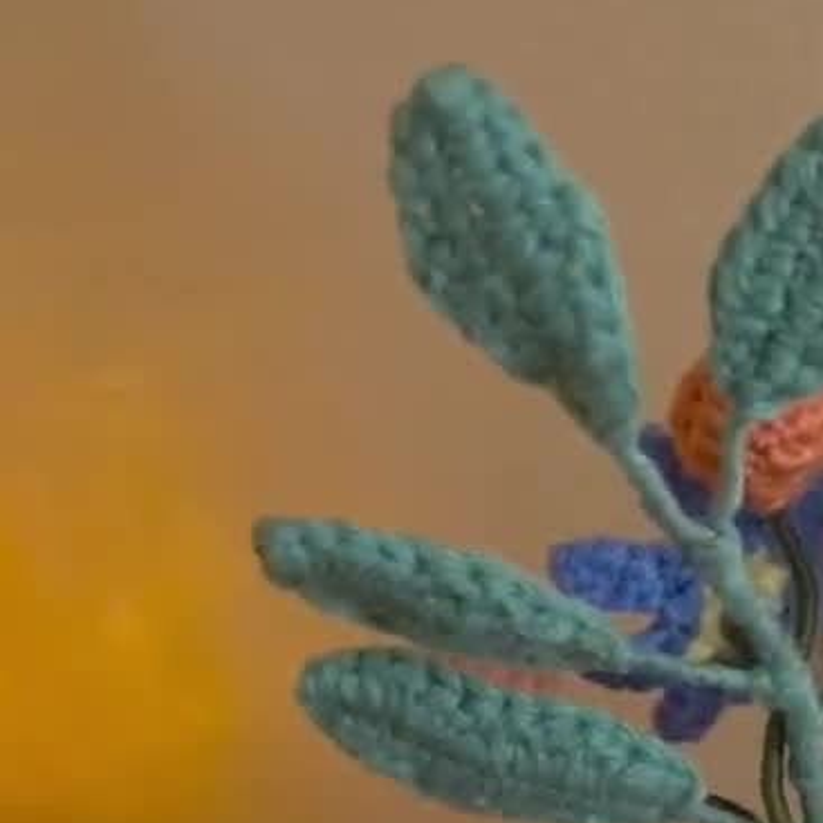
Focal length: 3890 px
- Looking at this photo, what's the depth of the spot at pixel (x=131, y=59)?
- The spot at pixel (x=131, y=59) sits about 87.7 centimeters away.
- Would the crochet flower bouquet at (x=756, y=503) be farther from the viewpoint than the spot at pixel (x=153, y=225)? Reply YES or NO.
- NO
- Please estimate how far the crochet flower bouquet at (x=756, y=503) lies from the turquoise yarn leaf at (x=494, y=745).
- It's about 6.2 centimeters.
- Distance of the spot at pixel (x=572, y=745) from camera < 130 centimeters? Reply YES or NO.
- YES
